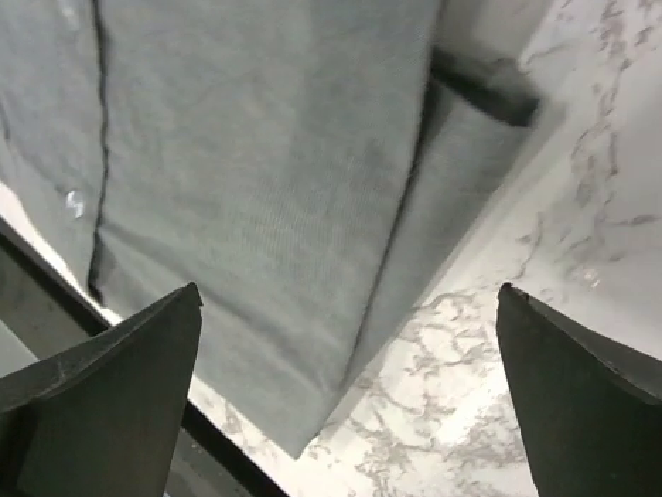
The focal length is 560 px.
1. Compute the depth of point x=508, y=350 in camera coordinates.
5.4 in.
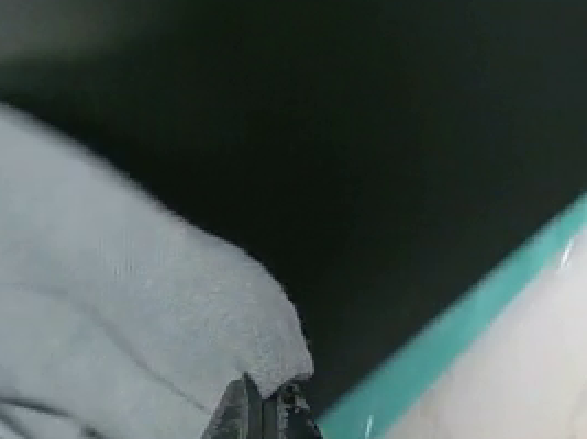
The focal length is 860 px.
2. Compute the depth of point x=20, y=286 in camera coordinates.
10.3 in.
